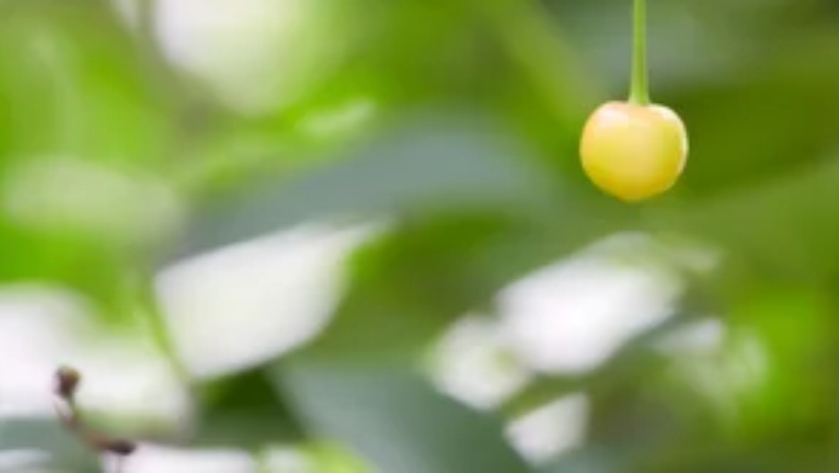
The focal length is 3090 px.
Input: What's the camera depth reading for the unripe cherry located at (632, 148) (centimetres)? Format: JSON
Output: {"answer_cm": 39}
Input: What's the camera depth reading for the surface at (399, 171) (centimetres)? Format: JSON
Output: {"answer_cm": 59}
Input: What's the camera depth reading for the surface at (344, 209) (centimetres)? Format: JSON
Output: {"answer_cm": 58}
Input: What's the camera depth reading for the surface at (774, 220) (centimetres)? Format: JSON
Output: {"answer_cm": 53}
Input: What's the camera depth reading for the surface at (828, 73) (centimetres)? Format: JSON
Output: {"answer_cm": 60}
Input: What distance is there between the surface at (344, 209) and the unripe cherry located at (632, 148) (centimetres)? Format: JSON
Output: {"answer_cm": 20}
